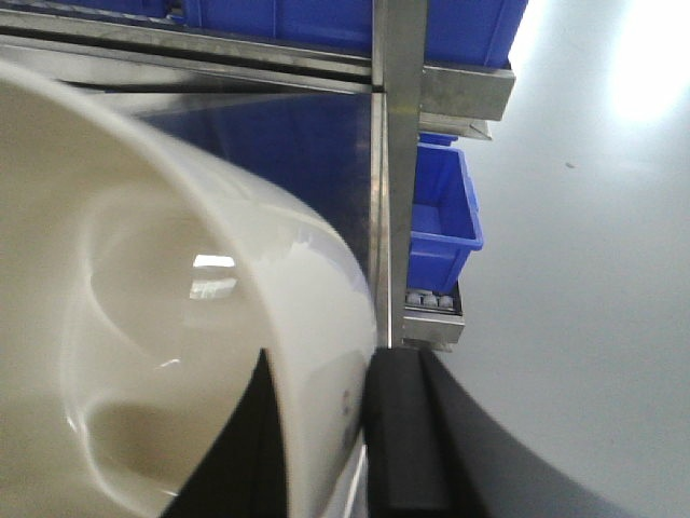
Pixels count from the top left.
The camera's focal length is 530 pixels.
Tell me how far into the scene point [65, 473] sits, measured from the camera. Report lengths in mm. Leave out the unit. 155
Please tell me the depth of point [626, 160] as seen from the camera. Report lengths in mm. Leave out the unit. 1757
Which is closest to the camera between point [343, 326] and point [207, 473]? point [207, 473]
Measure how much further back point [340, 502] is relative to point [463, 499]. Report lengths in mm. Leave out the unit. 33
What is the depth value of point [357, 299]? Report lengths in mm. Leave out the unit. 120
